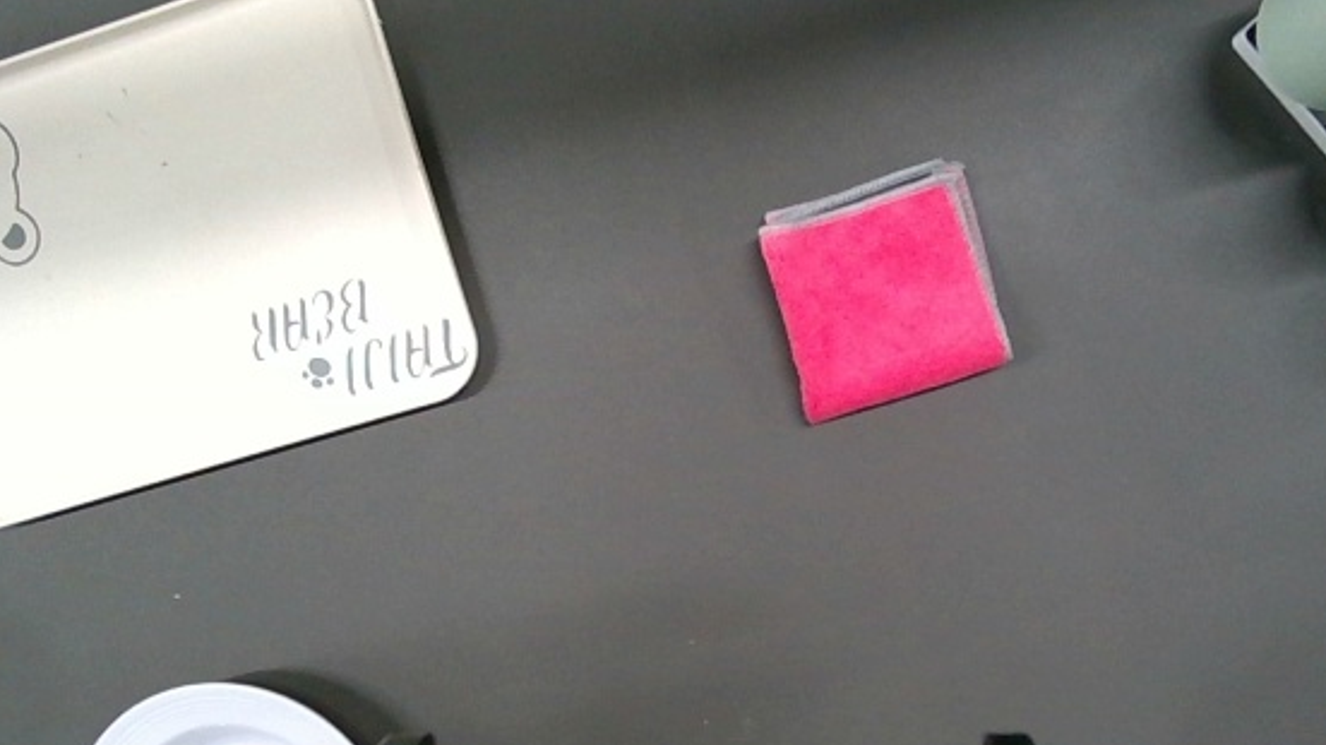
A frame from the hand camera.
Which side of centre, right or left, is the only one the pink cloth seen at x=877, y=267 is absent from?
Left.

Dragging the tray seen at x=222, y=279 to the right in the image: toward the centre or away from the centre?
Toward the centre.

